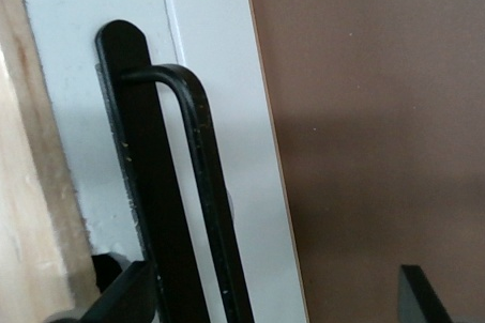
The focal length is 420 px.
Relative to the claw's center line in the wrist camera, how far up or down is the handle @ (130,73) in mm? Roughly is fine. Leave out the unit. Use signs: + is up. +86
Which way is the handle @ (130,73) from the fingertips, left or right, and how far in mm? Roughly is fine. Leave out the unit. Positive means right. -61
how far ahead along the gripper direction is the handle @ (130,73)
Answer in mm. Roughly is fine. Leave out the unit. 14
